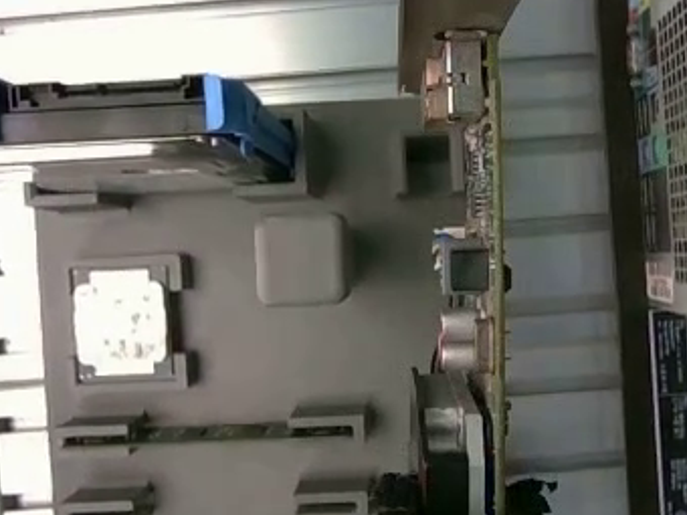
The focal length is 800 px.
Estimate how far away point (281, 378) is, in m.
0.392
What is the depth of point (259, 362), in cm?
39.1
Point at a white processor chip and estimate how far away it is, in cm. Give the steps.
Position in the image: (122, 322)
Edges: (116, 271), (124, 374)
Apparent size = sqrt((124 - 116)**2 + (374 - 271)**2) = 103 px
True size ~ 4.9 cm
Distance = focal length * true size / apparent size = 800 * 4.9 / 103 = 38.1 cm
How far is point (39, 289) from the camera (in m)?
0.390
